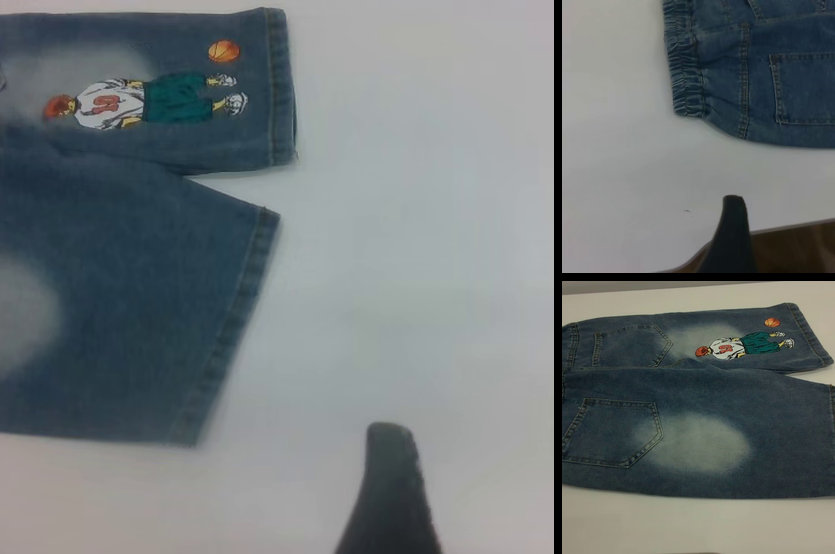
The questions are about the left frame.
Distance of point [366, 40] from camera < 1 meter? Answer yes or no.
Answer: Yes
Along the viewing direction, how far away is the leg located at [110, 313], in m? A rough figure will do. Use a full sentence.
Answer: The distance from the camera to the leg located at [110, 313] is 0.49 meters.
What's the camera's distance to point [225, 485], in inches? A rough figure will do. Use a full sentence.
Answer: Relative to the camera, point [225, 485] sits at a depth of 16 inches.
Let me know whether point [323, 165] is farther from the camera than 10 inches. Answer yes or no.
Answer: Yes
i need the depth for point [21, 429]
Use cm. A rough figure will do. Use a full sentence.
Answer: The estimated depth of point [21, 429] from the camera is 44 centimeters.
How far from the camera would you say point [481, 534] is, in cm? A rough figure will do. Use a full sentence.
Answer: The distance between the lens and point [481, 534] is 39 centimeters.
